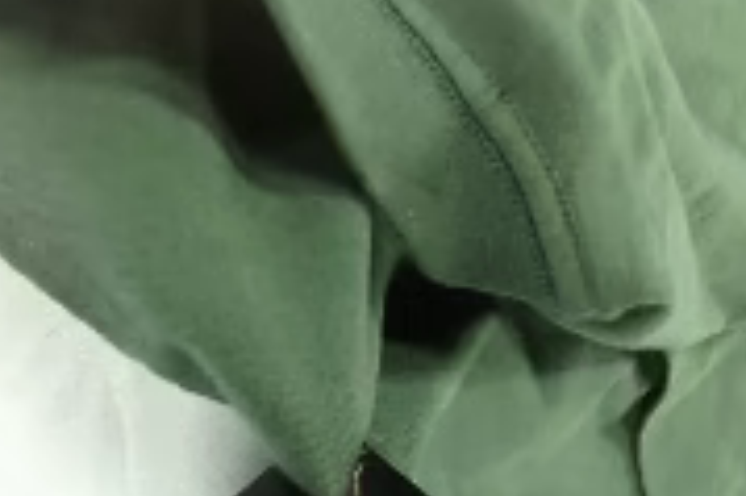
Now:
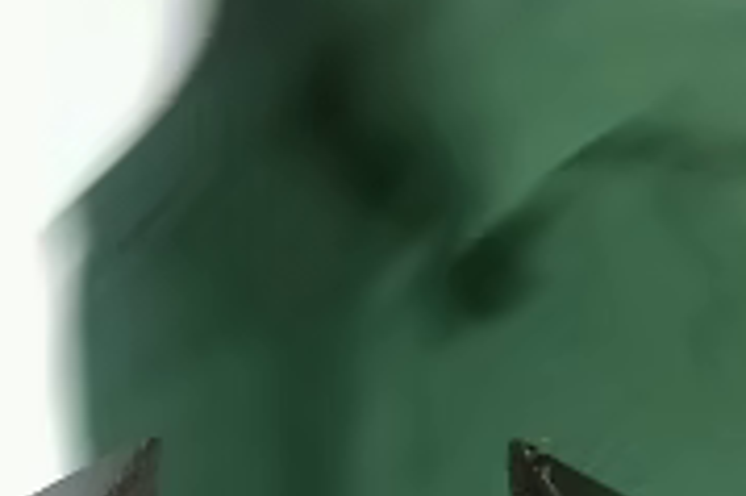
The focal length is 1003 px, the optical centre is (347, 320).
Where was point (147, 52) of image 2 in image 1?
out of view
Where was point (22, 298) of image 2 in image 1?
out of view
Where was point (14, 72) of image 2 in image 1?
out of view
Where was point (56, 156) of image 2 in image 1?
out of view
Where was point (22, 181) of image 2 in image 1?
out of view
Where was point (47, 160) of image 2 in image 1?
out of view
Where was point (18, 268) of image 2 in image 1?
out of view
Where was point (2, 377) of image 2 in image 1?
out of view
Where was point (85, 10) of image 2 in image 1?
out of view
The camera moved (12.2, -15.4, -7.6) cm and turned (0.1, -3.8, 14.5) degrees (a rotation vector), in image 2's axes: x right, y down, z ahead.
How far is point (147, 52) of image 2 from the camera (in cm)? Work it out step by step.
Same point in image 1: out of view, so can't triangulate
Estimated depth ≈ 32.3 cm
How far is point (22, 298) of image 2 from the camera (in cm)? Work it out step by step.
Same point in image 1: out of view, so can't triangulate
Estimated depth ≈ 31.2 cm
